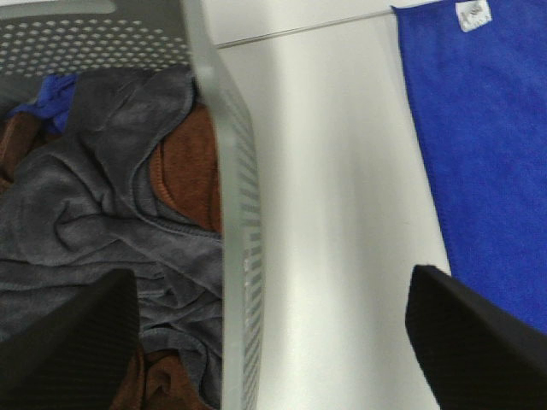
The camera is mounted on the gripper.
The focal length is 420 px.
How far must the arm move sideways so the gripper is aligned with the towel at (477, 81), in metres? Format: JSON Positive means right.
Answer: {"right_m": 0.183}
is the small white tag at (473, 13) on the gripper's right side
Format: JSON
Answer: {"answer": true}
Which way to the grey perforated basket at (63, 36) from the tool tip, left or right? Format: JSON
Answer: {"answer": "left"}
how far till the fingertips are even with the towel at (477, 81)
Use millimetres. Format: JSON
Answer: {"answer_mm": 276}
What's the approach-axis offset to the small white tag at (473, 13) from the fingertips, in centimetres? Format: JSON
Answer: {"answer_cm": 29.8}
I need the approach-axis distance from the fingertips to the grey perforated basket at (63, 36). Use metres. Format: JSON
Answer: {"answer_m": 0.222}
